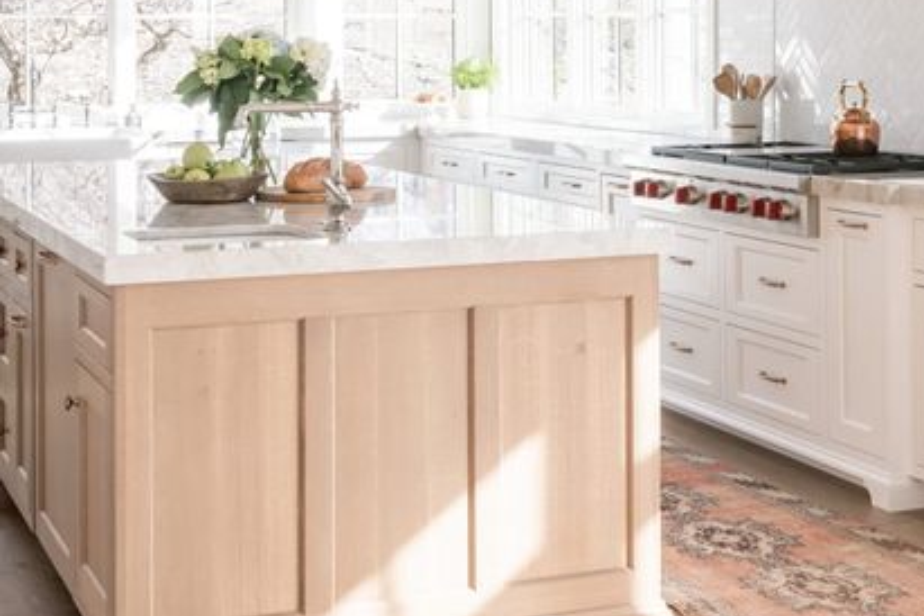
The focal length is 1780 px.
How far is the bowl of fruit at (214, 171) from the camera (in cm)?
438.3
